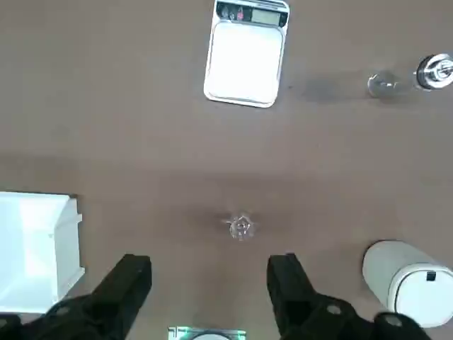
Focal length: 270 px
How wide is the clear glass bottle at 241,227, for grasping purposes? ~0.056 m
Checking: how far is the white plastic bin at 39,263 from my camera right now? ~0.648 m
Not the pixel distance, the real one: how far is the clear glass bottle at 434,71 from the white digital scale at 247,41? ~0.320 m
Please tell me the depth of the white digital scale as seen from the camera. ~0.533 m
